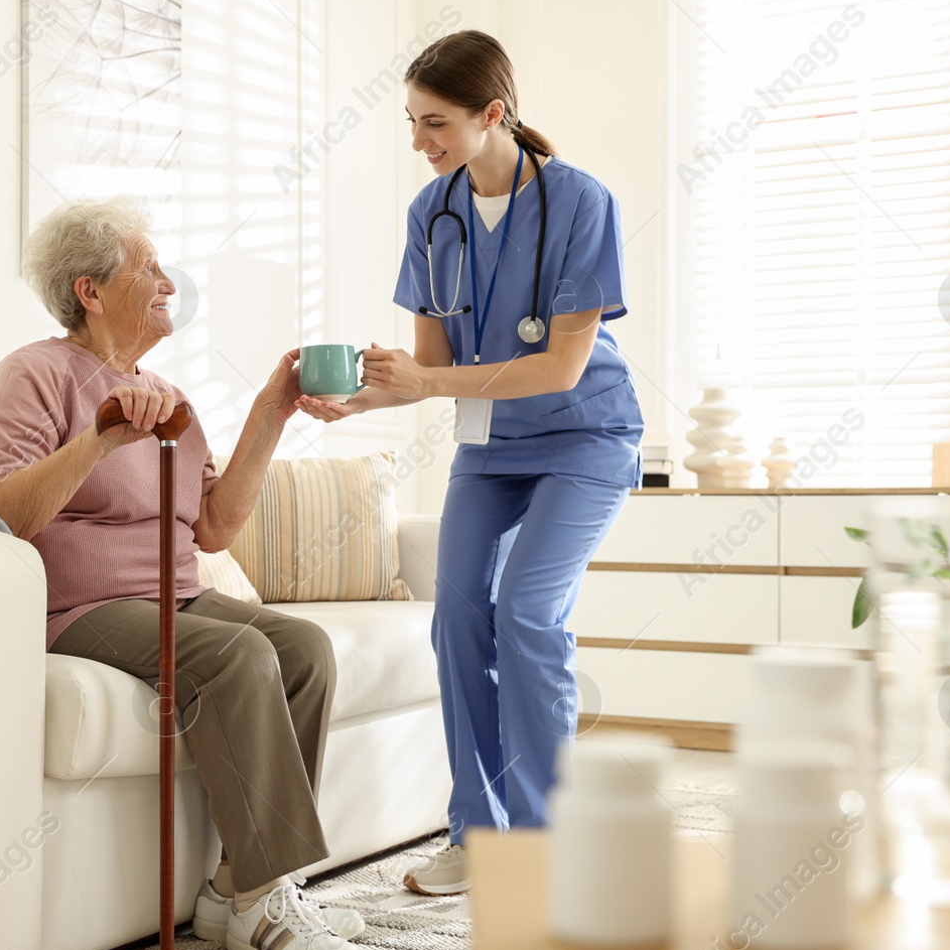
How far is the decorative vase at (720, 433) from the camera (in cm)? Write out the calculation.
Endpoints: (717, 388), (717, 488)
True span: about 29.4 cm
Apparent span = 488 - 388 = 100 px
Focal length: about 1300 px
Depth = focal length * true span / apparent span = 1300 * 29.4 / 100 = 382.2 cm
